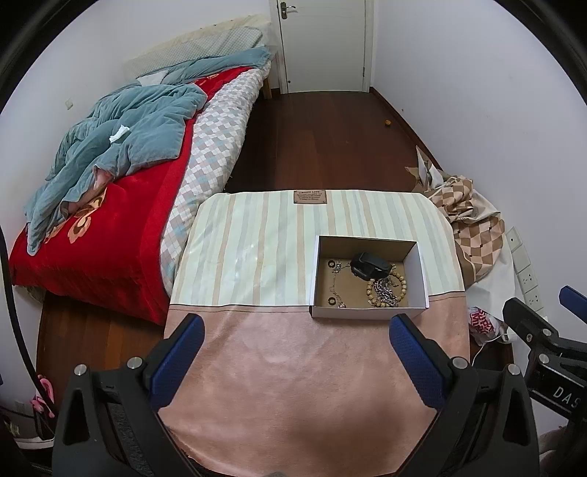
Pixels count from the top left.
the black watch at [369, 264] broader than 0.03 m
Yes or no? Answer: Yes.
Compare the black watch at [369, 264] with the bed at [110, 176]: which one is closer to the camera? Answer: The black watch.
For the striped mat at [257, 235] and the open white cardboard box at [419, 272], whose distance to the camera is larger? Answer: The striped mat.
